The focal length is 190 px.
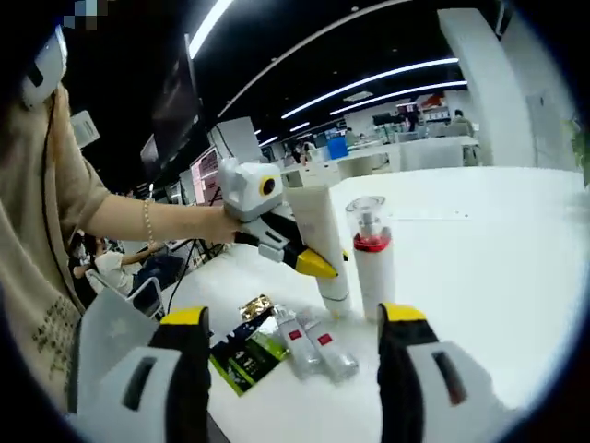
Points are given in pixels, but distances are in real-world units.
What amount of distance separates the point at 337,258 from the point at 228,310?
26.8cm

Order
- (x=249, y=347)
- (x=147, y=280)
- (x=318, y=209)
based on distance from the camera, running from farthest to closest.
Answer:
1. (x=147, y=280)
2. (x=249, y=347)
3. (x=318, y=209)

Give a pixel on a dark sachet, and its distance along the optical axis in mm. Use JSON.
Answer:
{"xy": [244, 355], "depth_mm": 225}

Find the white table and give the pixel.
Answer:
[488, 268]

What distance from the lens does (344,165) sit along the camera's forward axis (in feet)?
8.852

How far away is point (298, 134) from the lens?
17.241 ft

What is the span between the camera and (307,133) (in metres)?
5.264

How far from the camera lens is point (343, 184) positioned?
1.055 meters

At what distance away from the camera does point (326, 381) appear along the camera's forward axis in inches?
6.31

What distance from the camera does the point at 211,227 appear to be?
273mm

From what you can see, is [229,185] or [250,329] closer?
[229,185]

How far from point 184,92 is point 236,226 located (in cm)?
50.0

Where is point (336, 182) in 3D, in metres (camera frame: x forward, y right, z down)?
(2.685, 0.629, -0.549)

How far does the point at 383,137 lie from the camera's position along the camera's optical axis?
449.4 cm

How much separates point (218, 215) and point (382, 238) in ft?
0.721

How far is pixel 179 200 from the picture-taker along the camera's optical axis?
4.705ft

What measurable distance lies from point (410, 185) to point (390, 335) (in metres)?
0.777

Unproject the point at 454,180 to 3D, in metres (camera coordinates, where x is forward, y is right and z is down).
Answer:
(0.553, 0.634, -0.158)

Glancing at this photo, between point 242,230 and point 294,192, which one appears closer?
point 294,192
